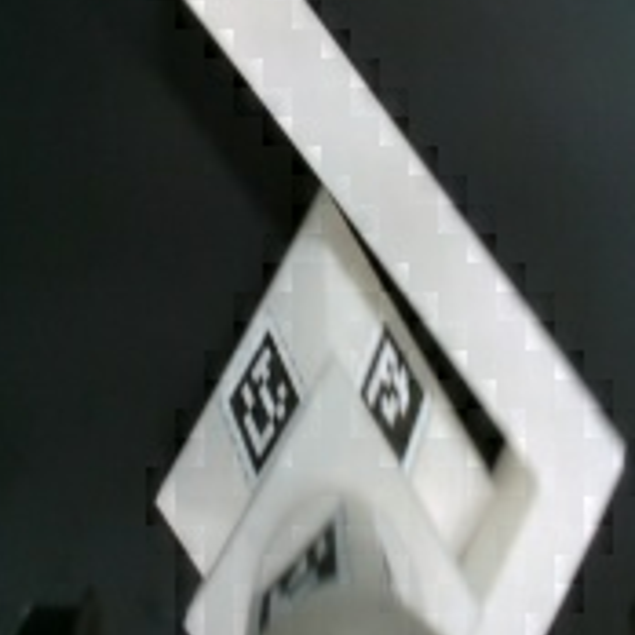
From this vantage point, how far off is point (158, 326)?
A: 9.9 centimetres
B: 20.1 centimetres
B
From this vantage point, how far off is point (20, 133)?
A: 41.9 centimetres
B: 4.2 centimetres
C: 9.1 centimetres
D: 19.5 centimetres
D
From this vantage point, how far off is point (34, 16)?
A: 19.1 centimetres
B: 30.7 centimetres
C: 11.9 centimetres
D: 49.4 centimetres
A
From this vantage point, how far off is point (355, 545)?
A: 17.4 centimetres
B: 12.0 centimetres
B
From this vantage point, how far off is point (483, 326)?
A: 4.4 centimetres
B: 34.5 centimetres
C: 17.3 centimetres
D: 8.7 centimetres
C
